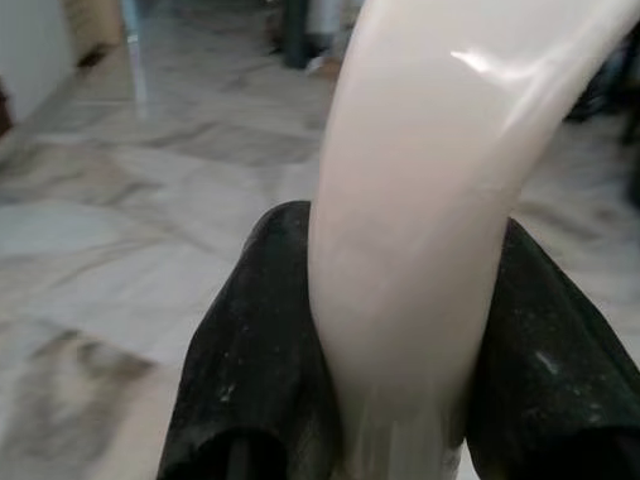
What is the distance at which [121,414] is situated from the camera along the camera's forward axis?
3.017 ft

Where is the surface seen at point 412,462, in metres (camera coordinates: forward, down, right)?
(0.067, 0.029, 0.012)

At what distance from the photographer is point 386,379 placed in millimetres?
59

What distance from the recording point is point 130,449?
2.869 feet

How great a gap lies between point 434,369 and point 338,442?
0.054 ft

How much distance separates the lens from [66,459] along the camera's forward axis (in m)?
0.860

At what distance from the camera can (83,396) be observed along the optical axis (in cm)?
94.5

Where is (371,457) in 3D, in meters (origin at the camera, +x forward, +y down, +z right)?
(0.066, 0.028, 0.007)

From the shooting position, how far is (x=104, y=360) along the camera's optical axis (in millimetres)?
1008

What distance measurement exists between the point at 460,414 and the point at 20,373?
3.634ft

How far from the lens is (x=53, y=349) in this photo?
3.365 feet

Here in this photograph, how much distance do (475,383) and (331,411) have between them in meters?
0.018

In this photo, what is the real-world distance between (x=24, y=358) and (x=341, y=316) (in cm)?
113.4

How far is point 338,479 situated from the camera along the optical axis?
70 mm

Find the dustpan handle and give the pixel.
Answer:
[441,176]
